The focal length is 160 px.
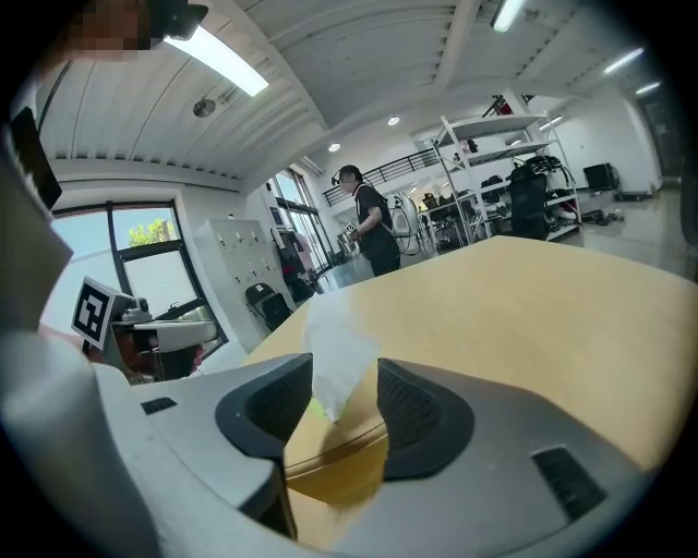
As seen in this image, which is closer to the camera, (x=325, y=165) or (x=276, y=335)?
(x=276, y=335)

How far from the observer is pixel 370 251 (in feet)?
4.569

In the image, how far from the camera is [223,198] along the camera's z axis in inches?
83.65

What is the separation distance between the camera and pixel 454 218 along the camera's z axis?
3.608 metres

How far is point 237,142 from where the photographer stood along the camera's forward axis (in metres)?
1.559

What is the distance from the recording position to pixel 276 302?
1.888 metres

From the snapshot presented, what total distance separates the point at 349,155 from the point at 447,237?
5404 mm

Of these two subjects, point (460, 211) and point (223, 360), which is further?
point (460, 211)

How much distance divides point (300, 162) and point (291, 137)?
3129 mm

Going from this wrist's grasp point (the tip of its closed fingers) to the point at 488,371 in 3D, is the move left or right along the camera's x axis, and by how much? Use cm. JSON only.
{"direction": "right", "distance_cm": 17.8}

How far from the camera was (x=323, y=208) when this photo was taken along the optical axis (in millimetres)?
5047

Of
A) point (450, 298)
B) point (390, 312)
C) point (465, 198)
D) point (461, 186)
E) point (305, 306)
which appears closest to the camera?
point (450, 298)

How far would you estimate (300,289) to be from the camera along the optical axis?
3095 mm

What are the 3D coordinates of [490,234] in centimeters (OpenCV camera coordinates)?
(163.8, -49.7, 149.8)

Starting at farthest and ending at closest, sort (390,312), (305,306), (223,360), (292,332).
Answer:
(223,360), (305,306), (292,332), (390,312)

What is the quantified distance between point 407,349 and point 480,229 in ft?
8.708

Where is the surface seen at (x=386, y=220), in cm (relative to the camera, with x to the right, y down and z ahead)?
(33.4, -48.1, 131.0)

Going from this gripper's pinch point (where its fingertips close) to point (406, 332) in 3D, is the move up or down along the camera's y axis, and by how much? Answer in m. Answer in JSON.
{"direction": "down", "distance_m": 0.055}

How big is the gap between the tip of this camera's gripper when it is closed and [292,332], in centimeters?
45.9

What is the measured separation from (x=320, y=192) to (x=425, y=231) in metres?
3.472

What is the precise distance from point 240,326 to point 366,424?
2.053 m

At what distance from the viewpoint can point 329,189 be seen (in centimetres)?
498.8

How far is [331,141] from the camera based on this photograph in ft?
6.801

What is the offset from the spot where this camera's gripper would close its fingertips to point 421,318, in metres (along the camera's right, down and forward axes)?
(0.166, 0.033, 0.221)

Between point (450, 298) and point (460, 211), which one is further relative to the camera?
point (460, 211)

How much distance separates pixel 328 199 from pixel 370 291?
5.236 metres

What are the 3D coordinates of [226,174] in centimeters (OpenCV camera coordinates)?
(-195.7, -168.9, 207.4)
